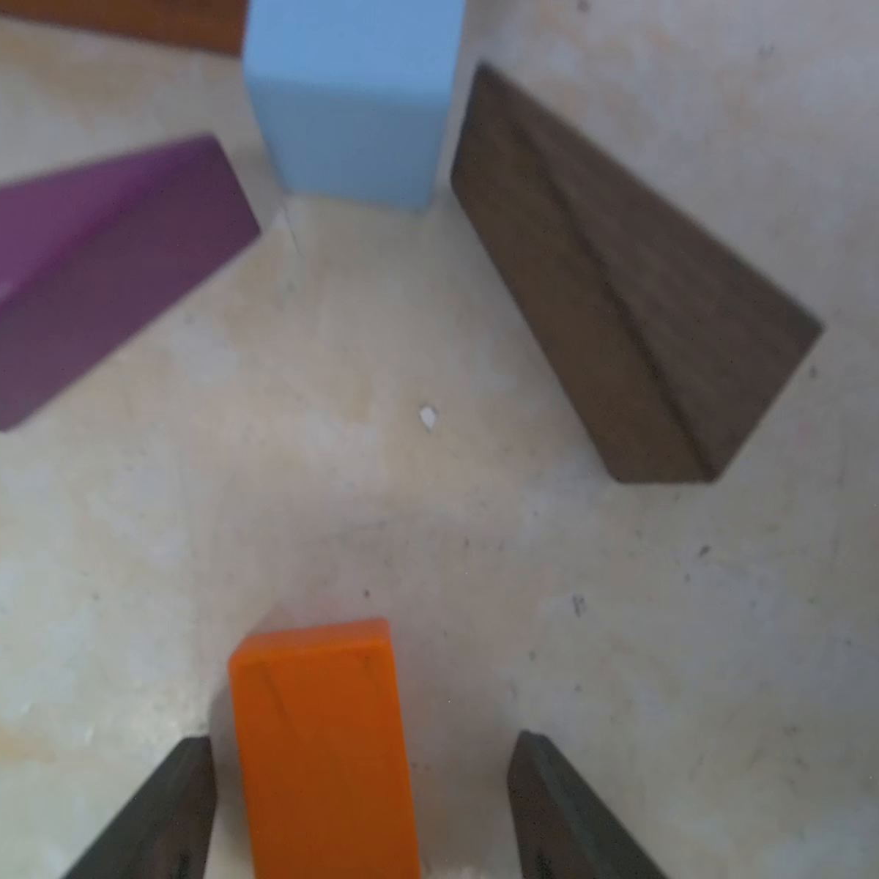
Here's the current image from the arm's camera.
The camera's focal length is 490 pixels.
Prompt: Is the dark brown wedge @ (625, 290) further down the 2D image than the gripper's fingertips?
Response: no

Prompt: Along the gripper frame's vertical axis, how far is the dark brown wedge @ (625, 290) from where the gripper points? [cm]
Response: up 7.8

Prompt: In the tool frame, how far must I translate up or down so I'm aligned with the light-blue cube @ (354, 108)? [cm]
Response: up 10.0

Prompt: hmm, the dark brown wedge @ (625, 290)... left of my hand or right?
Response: right

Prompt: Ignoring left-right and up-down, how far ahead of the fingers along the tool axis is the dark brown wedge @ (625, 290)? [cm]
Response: 0.9

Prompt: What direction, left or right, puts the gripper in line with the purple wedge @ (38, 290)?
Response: left

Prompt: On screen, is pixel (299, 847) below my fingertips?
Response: yes

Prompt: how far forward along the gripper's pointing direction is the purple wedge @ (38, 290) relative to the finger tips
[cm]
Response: 1.6

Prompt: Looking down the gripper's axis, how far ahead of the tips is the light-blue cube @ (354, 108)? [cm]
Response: 2.5

